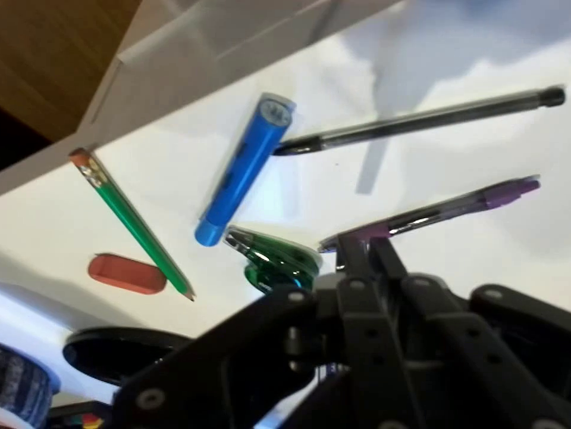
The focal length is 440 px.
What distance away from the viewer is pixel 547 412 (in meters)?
0.071

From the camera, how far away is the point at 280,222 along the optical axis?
28.9 centimetres

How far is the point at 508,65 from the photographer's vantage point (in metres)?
0.190

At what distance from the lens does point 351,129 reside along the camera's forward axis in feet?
0.722

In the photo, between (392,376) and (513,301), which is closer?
(392,376)

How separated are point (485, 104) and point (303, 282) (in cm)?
17.1

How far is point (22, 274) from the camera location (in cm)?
37.0

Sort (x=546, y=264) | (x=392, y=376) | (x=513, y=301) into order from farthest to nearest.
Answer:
1. (x=546, y=264)
2. (x=513, y=301)
3. (x=392, y=376)

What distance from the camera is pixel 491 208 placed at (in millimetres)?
254

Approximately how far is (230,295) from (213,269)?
0.046 metres

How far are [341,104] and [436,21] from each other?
5.4cm

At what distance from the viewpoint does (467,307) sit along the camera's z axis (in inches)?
4.84

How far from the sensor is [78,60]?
1139 millimetres

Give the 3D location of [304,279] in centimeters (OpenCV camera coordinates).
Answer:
(1.4, 4.7, 31.6)

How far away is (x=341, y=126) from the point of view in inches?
8.69

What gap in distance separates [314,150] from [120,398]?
0.546ft

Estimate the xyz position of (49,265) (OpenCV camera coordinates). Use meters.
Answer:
(-0.193, 0.042, 0.356)

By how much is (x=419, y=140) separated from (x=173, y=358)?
0.176 metres

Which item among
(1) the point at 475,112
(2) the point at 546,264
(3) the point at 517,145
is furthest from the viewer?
(2) the point at 546,264

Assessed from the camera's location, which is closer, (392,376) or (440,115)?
(392,376)

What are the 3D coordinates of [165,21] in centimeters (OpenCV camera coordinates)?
(-10.1, -16.1, 36.5)
